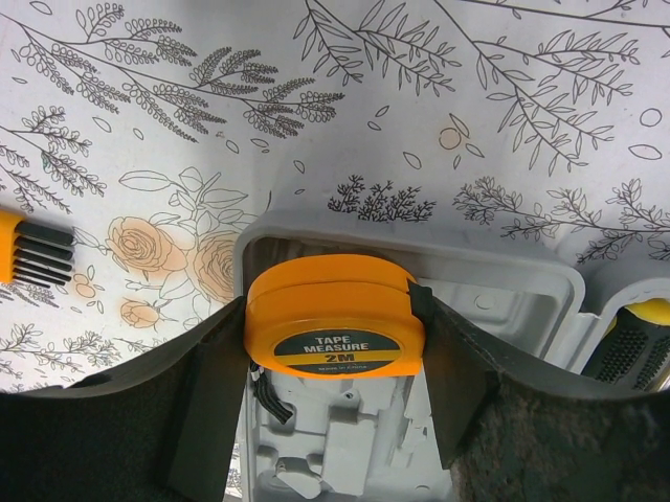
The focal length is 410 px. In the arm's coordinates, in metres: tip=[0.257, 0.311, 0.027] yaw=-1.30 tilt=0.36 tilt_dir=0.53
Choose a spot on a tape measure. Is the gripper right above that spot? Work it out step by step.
Tape measure: pixel (329, 316)
Where the gripper would land: (336, 306)
Gap right in the picture ≈ 0.000 m
Gap up in the picture ≈ 0.016 m (measured in the arm's xy plane; from this camera angle, the point appears below the landing spot)
Picture right, in the arm's axes = (cos(yaw), sin(yaw)) = (cos(-1.30), sin(-1.30)) = (0.267, -0.964)
Picture up, in the arm's axes = (-sin(yaw), cos(yaw)) = (0.964, 0.267)
Move = gap right × picture right + gap up × picture up = 0.000 × (0.267, -0.964) + 0.016 × (0.964, 0.267) = (0.015, 0.004) m
New position = tip + move = (0.257, 0.311) + (0.015, 0.004) = (0.272, 0.315) m
Distance to move = √(0.015² + 0.004²) = 0.016 m
Lined up (within 0.02 m)? 0.016 < 0.02, so yes
